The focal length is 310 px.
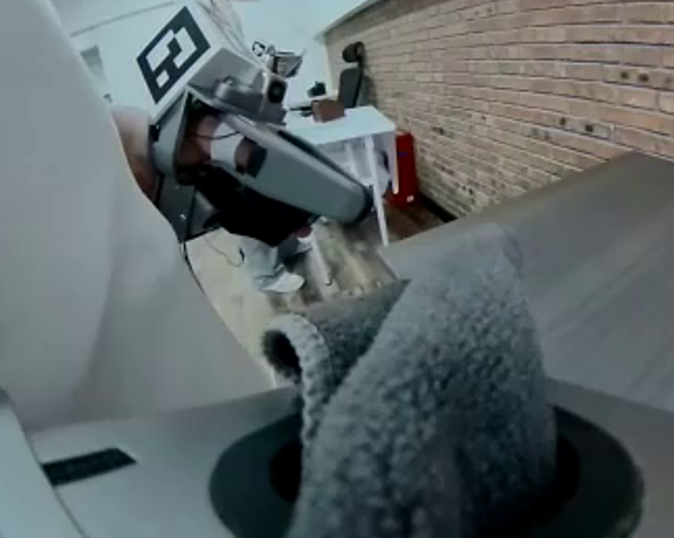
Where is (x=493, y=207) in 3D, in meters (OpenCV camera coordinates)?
(0.297, -0.115, 0.547)

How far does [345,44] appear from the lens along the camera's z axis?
2608mm

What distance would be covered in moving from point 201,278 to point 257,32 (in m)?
2.588

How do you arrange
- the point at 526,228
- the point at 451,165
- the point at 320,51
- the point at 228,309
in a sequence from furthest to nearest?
the point at 320,51
the point at 228,309
the point at 451,165
the point at 526,228

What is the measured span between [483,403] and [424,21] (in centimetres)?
186.5

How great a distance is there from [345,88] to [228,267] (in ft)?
5.656

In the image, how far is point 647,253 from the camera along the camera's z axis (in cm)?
32.2

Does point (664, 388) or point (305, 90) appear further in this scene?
point (305, 90)

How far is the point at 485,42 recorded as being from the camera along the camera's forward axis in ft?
3.236

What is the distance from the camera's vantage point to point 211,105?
18.1 centimetres

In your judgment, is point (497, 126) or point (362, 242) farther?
point (362, 242)

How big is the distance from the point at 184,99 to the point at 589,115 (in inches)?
41.96

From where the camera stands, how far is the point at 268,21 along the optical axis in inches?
112.98

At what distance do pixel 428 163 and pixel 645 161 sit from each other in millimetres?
1482

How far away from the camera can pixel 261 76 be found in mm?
220

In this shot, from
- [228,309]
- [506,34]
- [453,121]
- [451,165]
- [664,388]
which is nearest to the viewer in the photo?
[664,388]

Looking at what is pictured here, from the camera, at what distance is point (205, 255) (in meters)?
2.490

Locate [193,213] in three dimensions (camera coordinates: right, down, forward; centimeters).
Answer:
(-10.3, -3.6, 22.8)

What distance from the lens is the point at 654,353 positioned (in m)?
0.223

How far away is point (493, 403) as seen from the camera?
0.062m

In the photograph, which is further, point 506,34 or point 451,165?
point 451,165

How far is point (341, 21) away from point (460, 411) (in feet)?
10.651

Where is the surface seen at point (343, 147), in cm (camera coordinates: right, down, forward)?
(1.0, -55.0, 139.2)
